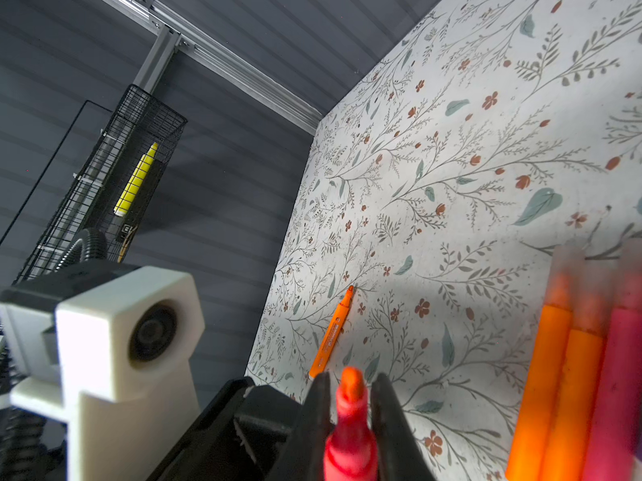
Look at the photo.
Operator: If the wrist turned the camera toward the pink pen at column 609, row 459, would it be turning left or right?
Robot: Right.
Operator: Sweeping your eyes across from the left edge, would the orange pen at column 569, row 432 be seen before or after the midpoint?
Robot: After.
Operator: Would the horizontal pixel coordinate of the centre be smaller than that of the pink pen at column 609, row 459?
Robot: Yes.
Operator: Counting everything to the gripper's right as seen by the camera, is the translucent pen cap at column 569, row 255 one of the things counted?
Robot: Yes.
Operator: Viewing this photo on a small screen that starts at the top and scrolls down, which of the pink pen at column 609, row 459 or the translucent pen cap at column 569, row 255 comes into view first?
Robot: The translucent pen cap.
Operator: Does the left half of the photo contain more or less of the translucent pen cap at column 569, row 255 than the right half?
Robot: Less.
